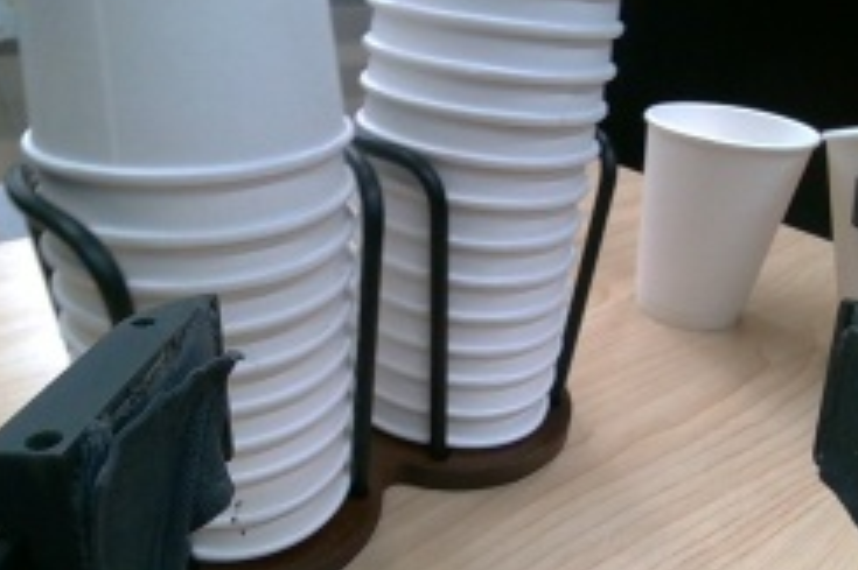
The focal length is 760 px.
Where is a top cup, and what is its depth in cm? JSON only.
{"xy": [176, 36], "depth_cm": 16.7}
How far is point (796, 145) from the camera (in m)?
0.37
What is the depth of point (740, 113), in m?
0.43
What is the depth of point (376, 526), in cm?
27.6
